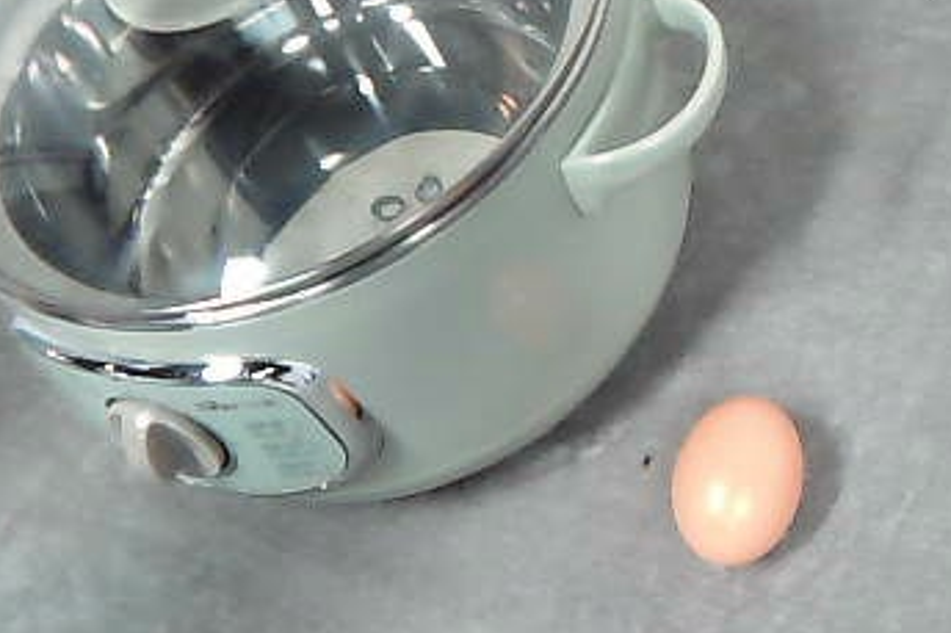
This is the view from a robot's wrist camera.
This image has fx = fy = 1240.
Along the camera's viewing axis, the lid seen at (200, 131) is 50.4cm out.
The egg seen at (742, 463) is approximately 4.2cm in width.
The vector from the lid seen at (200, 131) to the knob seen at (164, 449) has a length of 17.0cm.
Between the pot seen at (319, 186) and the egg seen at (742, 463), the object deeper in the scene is the pot.
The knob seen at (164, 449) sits 39.7cm from the camera.
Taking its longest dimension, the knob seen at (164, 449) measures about 3.9cm.
